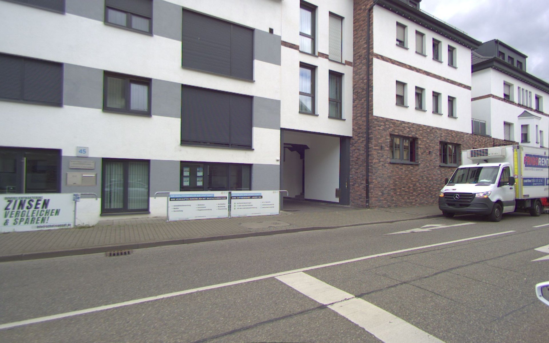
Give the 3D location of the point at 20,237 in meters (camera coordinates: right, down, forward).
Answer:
(-6.35, 1.53, 6.98)

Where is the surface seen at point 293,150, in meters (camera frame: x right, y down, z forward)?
(1.13, -1.46, 18.55)

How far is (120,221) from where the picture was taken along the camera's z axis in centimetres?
932

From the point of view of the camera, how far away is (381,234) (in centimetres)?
824

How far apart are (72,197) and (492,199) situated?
14018 mm

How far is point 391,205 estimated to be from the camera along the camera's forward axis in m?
14.2

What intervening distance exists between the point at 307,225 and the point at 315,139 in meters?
8.54

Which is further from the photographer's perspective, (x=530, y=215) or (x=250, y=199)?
(x=530, y=215)

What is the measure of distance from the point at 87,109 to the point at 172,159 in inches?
115

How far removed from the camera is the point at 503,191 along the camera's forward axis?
1118 centimetres

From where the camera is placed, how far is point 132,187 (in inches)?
383

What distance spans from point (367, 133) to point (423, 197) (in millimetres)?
5360

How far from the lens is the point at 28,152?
8.32 metres

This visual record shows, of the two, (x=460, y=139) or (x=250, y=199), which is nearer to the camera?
(x=250, y=199)

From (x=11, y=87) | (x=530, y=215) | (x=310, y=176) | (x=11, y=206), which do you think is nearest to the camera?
(x=11, y=206)

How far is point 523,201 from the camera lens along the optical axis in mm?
11843

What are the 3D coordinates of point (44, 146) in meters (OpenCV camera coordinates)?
(-6.88, -0.77, 8.34)

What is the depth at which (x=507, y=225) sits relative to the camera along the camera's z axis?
9.61 m

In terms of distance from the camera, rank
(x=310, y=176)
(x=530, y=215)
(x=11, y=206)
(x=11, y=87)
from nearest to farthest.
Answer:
(x=11, y=206)
(x=11, y=87)
(x=530, y=215)
(x=310, y=176)

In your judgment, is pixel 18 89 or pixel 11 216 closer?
pixel 11 216

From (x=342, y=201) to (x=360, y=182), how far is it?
1.41 metres

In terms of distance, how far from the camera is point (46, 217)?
7.38 m

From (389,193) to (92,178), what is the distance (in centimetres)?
1273
